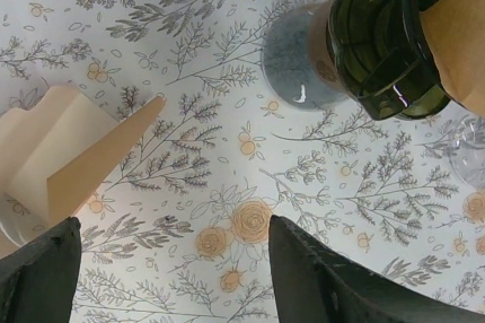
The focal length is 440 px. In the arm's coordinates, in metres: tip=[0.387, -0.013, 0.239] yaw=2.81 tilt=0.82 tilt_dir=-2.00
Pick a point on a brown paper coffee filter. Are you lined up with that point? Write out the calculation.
Brown paper coffee filter: pixel (479, 28)
Where the gripper would land if lowered vertically: (149, 180)
Offset right in the picture: about 0.106 m
Offset up in the picture: about 0.068 m
Picture right, in the arm's axes = (cos(yaw), sin(yaw)) = (cos(2.81), sin(2.81)) = (-0.946, 0.326)
Picture up, in the arm's axes = (-sin(yaw), cos(yaw)) = (-0.326, -0.946)
Move = offset right * picture right + offset up * picture up = 0.106 * (-0.946, 0.326) + 0.068 * (-0.326, -0.946) = (-0.122, -0.030) m
New position = tip + move = (0.387, -0.013) + (-0.122, -0.030) = (0.265, -0.043) m
Distance to move = sqrt((-0.122)^2 + (-0.030)^2) = 0.126 m
Lined up (within 0.02 m)? 0.126 >= 0.02, so no
